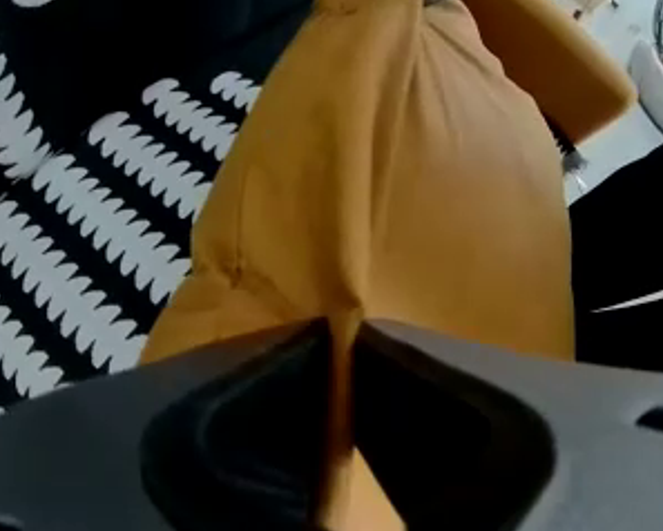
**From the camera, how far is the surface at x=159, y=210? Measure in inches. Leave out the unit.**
10.9

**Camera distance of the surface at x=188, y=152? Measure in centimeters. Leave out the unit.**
29.7

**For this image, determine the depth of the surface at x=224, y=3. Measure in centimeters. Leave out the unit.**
28.8

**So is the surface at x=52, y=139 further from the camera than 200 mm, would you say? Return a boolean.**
True

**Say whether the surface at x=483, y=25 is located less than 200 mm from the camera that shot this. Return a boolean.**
False

